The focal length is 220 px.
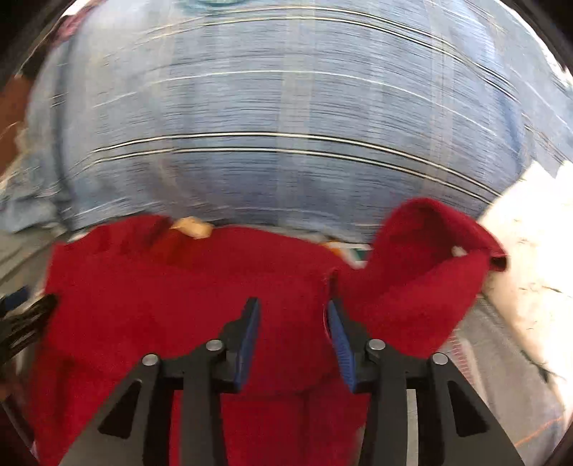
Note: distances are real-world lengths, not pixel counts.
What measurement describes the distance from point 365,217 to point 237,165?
151 mm

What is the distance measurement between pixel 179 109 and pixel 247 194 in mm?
126

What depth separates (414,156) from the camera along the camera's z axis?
0.629ft

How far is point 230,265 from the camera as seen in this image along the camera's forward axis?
21.1cm

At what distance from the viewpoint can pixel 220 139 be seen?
0.200 meters

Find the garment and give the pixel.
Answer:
(179, 287)

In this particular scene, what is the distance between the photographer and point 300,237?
0.248 m

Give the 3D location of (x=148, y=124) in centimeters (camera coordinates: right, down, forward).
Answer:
(-16.5, -14.0, 18.8)

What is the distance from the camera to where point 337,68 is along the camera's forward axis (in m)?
0.161

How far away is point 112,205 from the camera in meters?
0.247

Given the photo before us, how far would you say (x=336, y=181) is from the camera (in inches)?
8.50

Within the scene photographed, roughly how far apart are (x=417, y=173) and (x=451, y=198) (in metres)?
0.058

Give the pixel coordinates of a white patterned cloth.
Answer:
(534, 258)

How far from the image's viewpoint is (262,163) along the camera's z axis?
0.694 ft

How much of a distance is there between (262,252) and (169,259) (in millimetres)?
102

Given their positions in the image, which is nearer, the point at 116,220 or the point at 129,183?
the point at 129,183

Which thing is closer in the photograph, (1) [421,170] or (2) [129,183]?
(1) [421,170]

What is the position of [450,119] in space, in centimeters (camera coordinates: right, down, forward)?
(17.5, -13.8, 16.4)

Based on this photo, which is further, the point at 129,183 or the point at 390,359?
the point at 129,183
